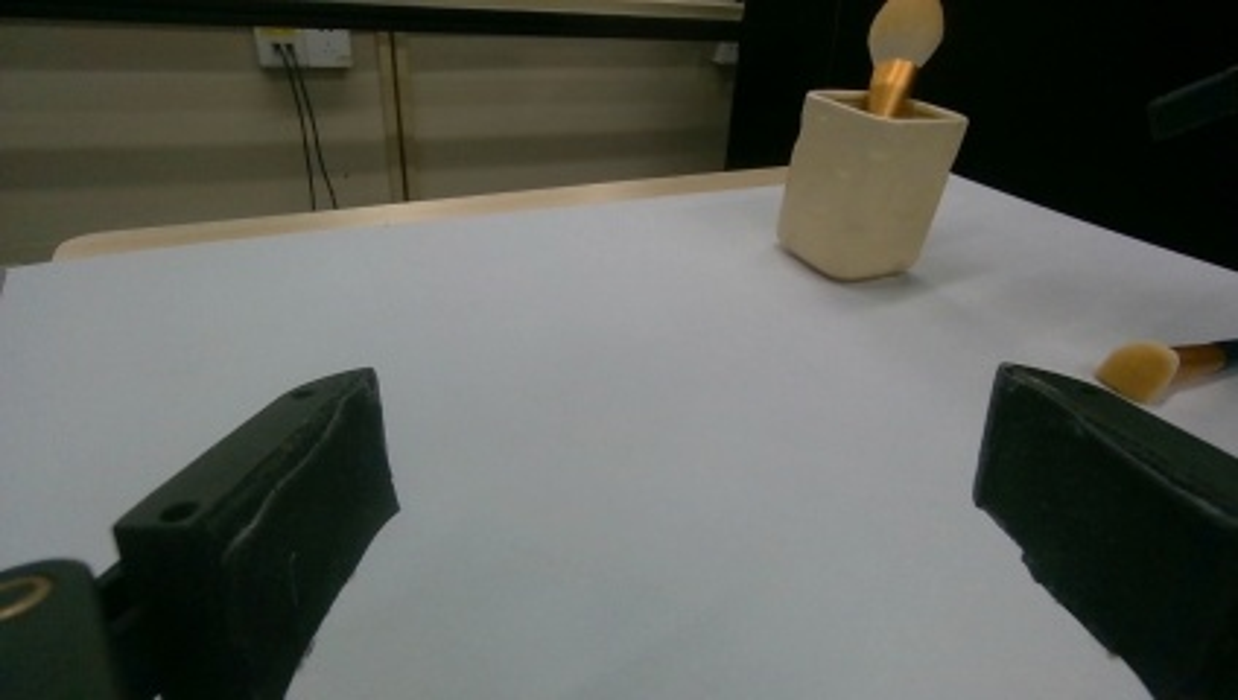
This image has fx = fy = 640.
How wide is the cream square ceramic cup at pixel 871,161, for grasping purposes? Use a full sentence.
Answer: The real width of the cream square ceramic cup at pixel 871,161 is roughly 9.7 centimetres.
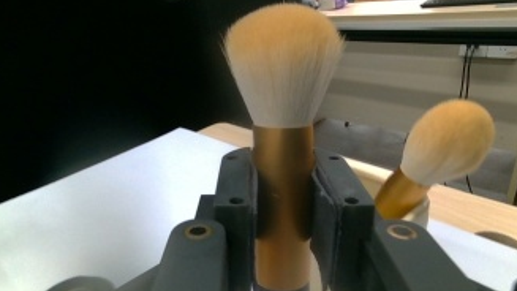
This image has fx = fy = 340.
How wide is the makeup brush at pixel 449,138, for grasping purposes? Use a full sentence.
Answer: The real width of the makeup brush at pixel 449,138 is roughly 3.5 centimetres.
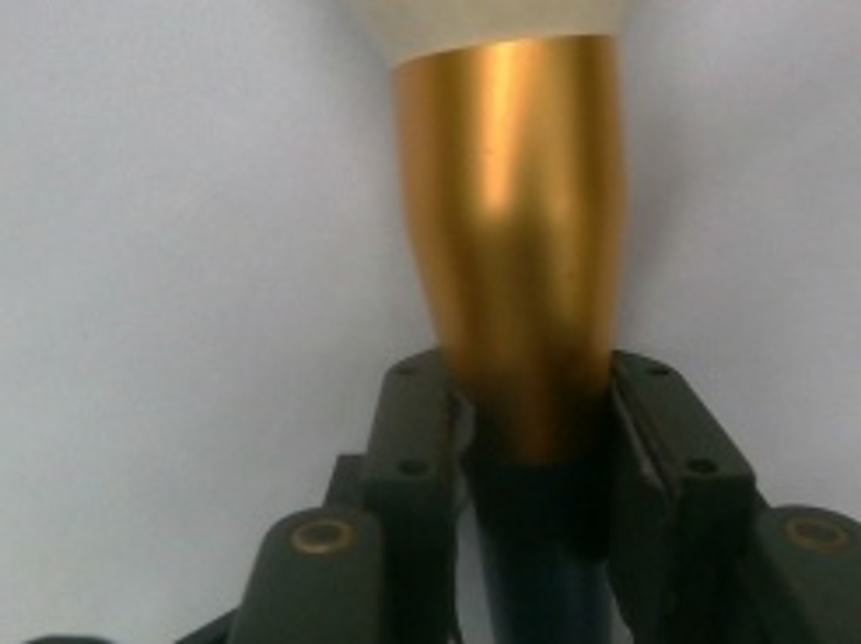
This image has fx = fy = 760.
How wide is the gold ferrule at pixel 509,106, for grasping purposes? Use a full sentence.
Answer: The real width of the gold ferrule at pixel 509,106 is roughly 2.0 centimetres.
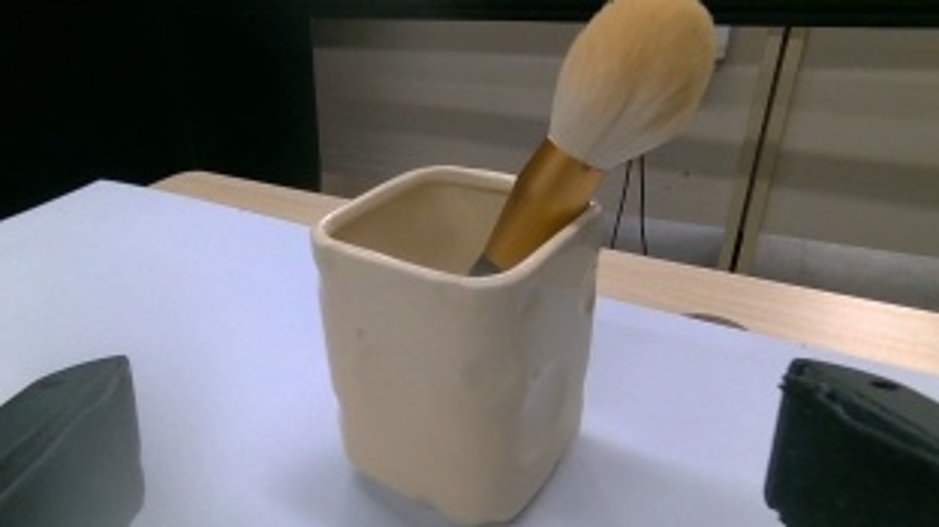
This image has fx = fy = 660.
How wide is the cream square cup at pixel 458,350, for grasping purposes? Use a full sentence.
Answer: The real width of the cream square cup at pixel 458,350 is roughly 9.5 centimetres.
